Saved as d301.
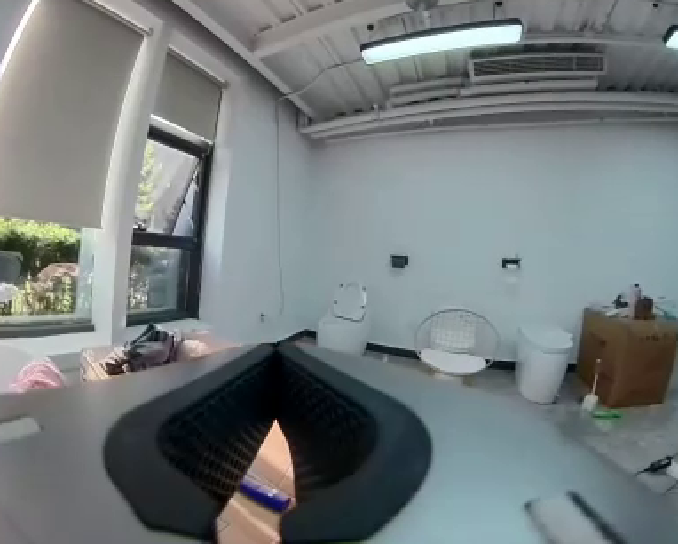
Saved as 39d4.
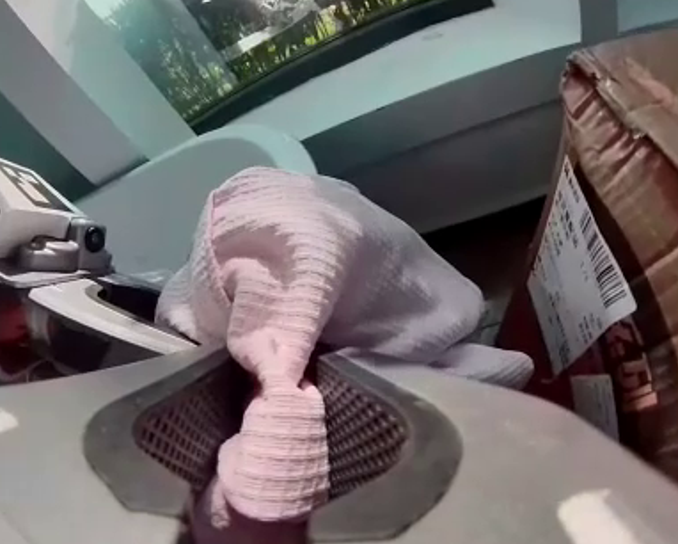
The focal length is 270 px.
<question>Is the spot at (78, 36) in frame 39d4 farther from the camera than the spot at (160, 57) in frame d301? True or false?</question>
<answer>False.</answer>
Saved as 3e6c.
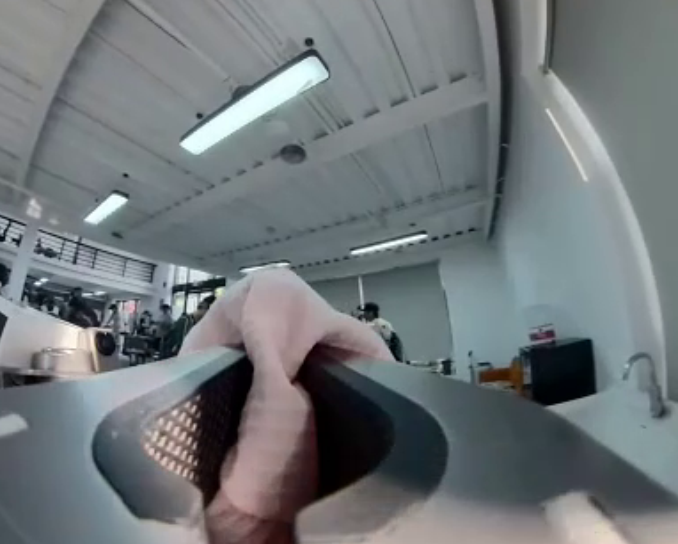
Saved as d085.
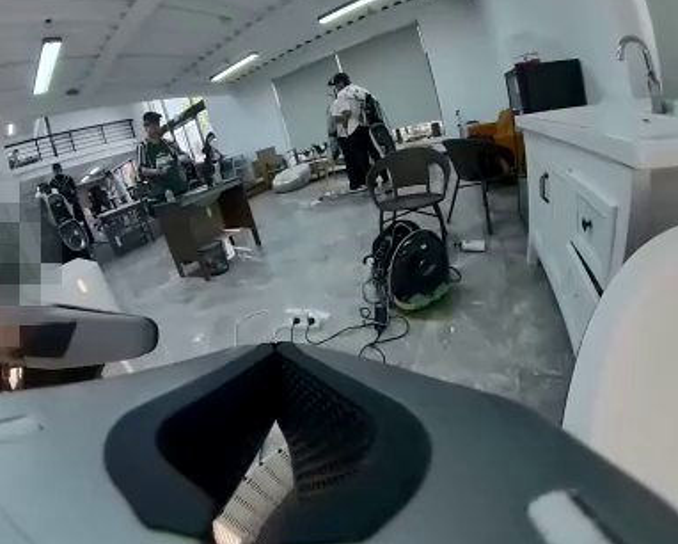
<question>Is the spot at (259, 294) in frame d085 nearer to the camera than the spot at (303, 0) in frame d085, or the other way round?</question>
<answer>The spot at (259, 294) in frame d085.</answer>
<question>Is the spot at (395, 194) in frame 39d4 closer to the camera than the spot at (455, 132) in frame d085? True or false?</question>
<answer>True.</answer>
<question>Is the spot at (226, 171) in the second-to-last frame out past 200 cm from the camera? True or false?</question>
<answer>True.</answer>
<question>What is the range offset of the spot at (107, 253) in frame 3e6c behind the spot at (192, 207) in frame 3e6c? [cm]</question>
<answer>About 56 cm.</answer>
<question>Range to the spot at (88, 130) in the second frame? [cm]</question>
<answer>About 34 cm.</answer>
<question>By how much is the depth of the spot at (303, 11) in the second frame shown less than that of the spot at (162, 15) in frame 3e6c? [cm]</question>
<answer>36 cm.</answer>
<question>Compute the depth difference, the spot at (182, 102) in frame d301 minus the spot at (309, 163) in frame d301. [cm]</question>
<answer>About -168 cm.</answer>
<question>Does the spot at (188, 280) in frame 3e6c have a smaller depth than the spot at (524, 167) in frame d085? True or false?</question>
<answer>False.</answer>
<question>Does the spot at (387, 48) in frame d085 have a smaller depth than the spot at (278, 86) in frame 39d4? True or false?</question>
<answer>False.</answer>
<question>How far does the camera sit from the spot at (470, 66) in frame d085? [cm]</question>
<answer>About 365 cm.</answer>
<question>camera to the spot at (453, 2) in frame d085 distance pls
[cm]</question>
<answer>About 309 cm.</answer>
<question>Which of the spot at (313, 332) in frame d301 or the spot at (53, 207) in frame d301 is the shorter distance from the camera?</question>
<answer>The spot at (53, 207) in frame d301.</answer>
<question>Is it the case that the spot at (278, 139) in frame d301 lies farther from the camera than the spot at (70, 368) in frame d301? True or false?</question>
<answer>True.</answer>
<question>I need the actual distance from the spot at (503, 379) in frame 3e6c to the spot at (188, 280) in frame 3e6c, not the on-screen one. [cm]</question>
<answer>About 516 cm.</answer>
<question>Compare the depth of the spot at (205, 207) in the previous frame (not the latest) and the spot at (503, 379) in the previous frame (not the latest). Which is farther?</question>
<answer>The spot at (503, 379) in the previous frame (not the latest).</answer>
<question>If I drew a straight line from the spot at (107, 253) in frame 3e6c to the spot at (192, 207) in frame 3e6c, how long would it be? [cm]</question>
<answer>About 220 cm.</answer>
